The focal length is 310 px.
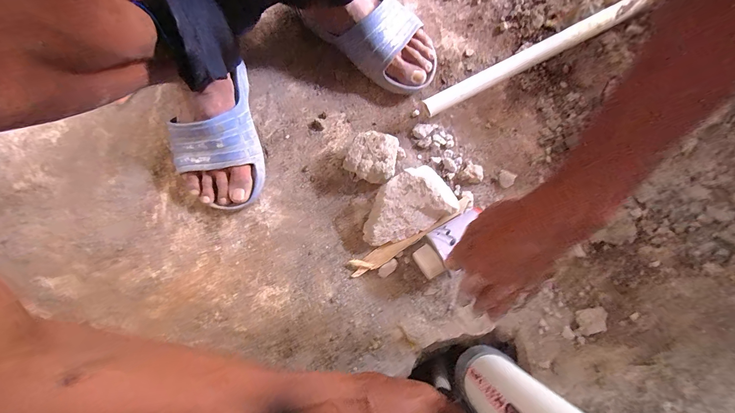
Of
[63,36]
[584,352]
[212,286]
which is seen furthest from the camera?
[212,286]

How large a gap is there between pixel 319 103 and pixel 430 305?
0.352 metres

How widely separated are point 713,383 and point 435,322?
0.266 m

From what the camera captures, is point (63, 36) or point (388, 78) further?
point (388, 78)

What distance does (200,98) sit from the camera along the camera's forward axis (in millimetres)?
411

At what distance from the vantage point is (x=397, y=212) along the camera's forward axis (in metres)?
0.423

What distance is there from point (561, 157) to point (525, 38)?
20.9cm

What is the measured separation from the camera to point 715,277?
1.250 feet

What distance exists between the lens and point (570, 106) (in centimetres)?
49.1

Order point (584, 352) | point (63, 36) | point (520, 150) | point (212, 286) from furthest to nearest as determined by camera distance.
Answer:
1. point (520, 150)
2. point (212, 286)
3. point (584, 352)
4. point (63, 36)

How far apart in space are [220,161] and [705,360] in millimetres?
609

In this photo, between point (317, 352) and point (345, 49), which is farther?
point (345, 49)

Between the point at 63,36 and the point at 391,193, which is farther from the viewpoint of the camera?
the point at 391,193

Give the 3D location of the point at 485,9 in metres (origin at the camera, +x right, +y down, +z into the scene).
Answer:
(0.197, -0.328, 0.518)

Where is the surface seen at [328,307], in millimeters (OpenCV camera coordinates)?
(-54, 141, 433)

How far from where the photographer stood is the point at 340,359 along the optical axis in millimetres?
411

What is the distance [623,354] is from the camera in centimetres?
36.9

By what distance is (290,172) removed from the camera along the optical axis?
1.572 feet

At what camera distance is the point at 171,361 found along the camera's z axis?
0.215m

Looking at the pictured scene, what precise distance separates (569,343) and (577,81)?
387 mm

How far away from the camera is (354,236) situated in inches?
18.16

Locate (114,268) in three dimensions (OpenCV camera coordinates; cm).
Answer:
(-35.7, 8.7, 43.9)

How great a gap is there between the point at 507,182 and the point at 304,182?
304mm
